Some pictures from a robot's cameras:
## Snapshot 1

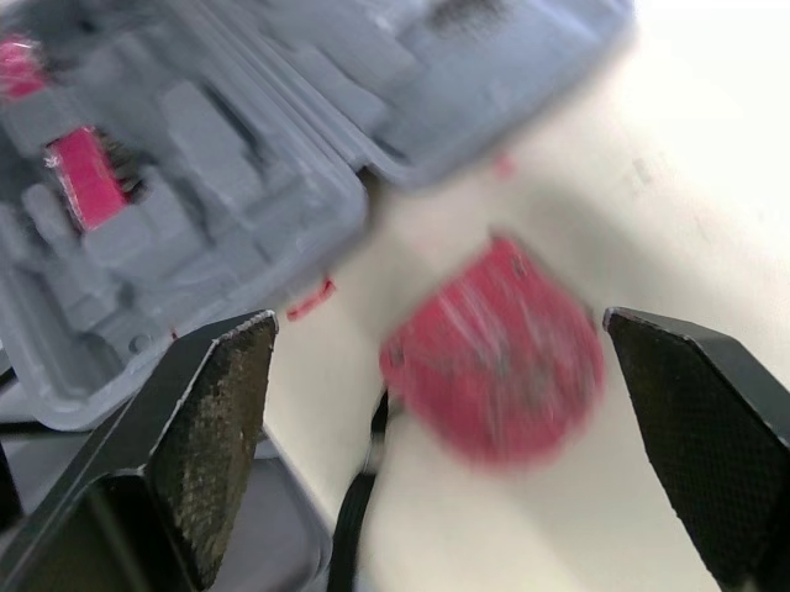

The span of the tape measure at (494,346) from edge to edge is 0.059 m.
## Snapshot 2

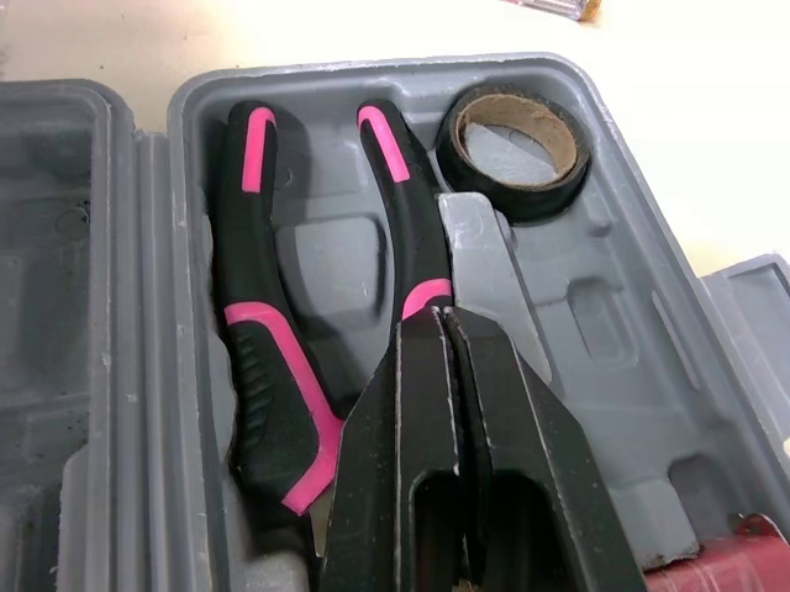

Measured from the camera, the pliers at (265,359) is 0.094 m away.
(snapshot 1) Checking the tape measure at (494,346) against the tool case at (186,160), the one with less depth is the tape measure.
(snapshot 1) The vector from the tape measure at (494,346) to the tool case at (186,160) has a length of 0.136 m.
